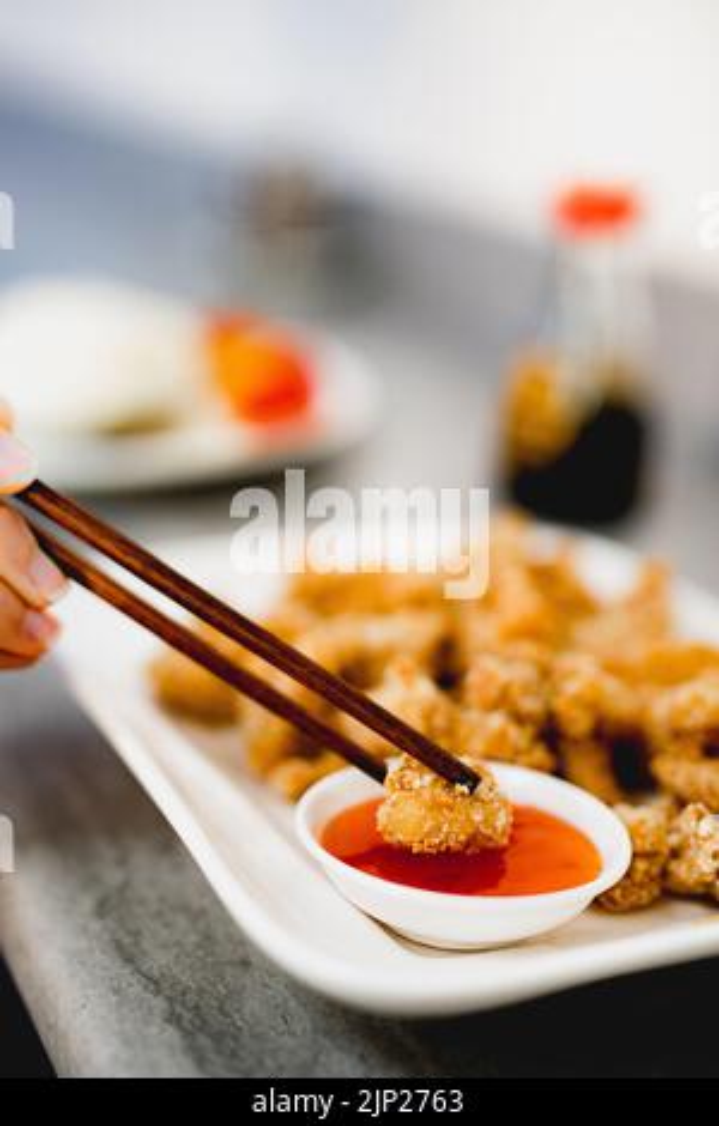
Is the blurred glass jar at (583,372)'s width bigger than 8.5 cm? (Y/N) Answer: N.
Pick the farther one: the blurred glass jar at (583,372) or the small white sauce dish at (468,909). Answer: The blurred glass jar.
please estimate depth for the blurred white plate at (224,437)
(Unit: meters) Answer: 0.951 m.
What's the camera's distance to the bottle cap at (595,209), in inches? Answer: 32.5 in.
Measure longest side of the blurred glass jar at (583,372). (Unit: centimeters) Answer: 13.5 cm.
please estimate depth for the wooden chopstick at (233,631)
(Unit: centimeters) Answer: 58.5 cm.
